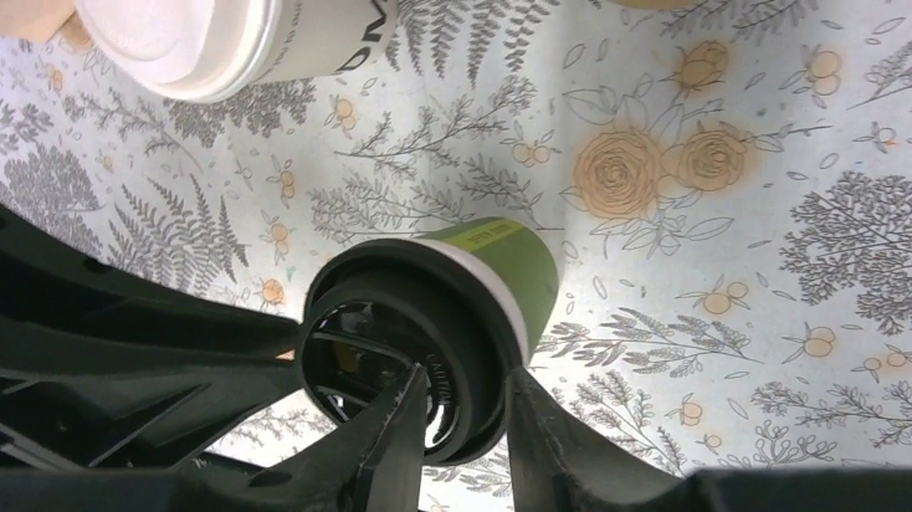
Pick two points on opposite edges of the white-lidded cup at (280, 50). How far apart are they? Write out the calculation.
Real size ≈ 12.2 cm
Endpoints: (102, 50), (383, 50)
Size in the image = 383 − 102 = 281 px
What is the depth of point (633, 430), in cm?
29.6
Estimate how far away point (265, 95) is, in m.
0.32
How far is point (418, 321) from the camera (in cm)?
16.7
